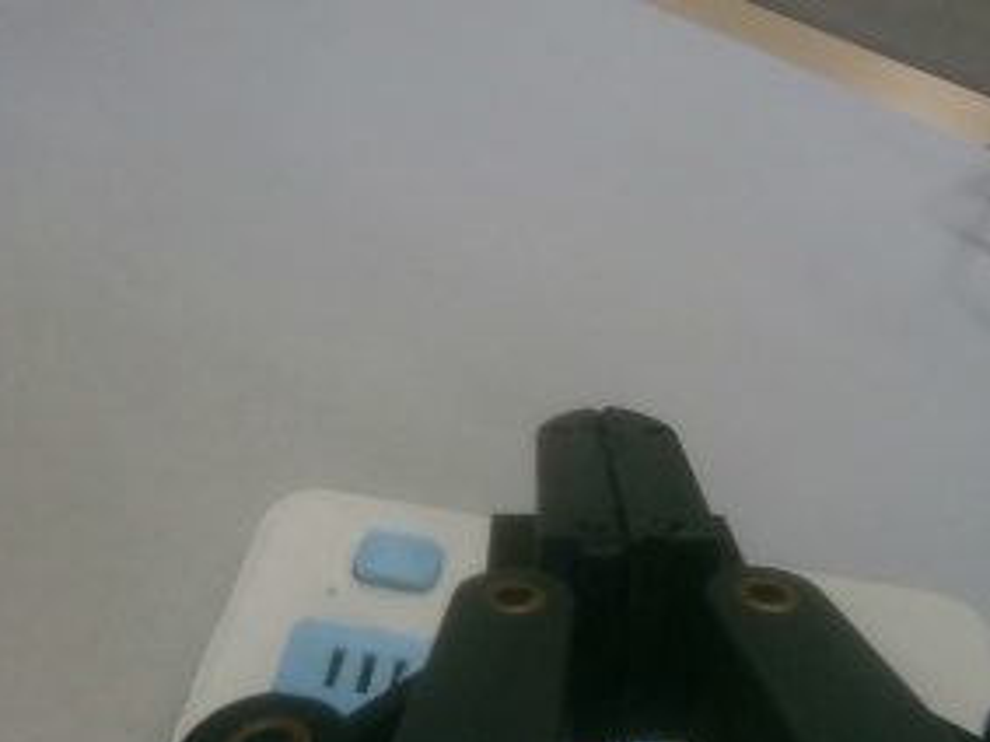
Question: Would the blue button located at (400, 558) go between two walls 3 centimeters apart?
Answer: Yes.

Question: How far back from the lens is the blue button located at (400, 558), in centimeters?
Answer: 16.2

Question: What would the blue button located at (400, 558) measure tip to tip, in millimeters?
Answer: 17

